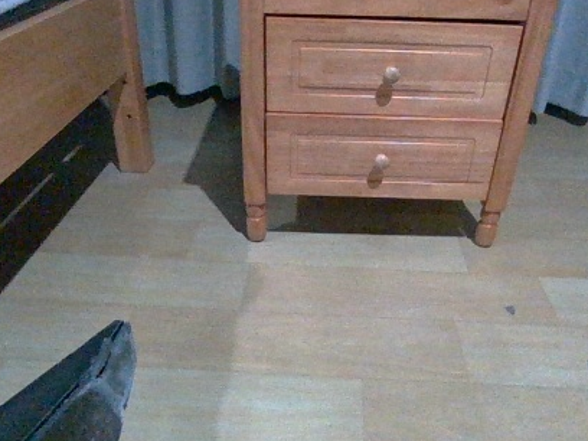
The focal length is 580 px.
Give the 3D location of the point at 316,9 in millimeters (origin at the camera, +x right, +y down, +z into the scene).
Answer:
(31, -293, 799)

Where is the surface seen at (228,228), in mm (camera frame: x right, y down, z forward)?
(-119, 15, 1060)

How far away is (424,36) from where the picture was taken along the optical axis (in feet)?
2.686

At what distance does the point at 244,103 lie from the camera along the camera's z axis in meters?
0.870

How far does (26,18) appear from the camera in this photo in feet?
2.591

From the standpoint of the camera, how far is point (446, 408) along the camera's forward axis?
0.697 m

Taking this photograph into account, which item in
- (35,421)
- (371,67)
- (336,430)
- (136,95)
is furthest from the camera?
(136,95)

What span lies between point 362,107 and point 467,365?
40.2 cm

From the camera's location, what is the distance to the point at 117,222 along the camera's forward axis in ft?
3.464

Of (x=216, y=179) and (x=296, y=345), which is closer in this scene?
(x=296, y=345)

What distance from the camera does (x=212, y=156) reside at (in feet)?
4.298

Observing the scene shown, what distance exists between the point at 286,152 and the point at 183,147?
1.630 ft

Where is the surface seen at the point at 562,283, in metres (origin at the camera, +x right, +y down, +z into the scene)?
(0.438, 0.102, 0.922)

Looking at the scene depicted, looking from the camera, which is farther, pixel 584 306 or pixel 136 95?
pixel 136 95

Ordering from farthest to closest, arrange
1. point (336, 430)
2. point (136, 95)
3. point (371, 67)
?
point (136, 95) → point (371, 67) → point (336, 430)

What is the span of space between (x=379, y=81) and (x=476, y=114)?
15.8cm

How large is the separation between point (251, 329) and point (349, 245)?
27.5cm

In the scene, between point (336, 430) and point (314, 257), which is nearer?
point (336, 430)

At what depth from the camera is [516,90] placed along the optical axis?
33.22 inches

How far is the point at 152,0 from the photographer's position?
48.51 inches

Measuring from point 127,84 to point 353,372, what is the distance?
69.9cm

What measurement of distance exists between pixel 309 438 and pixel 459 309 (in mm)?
333

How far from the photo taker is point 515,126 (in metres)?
0.870
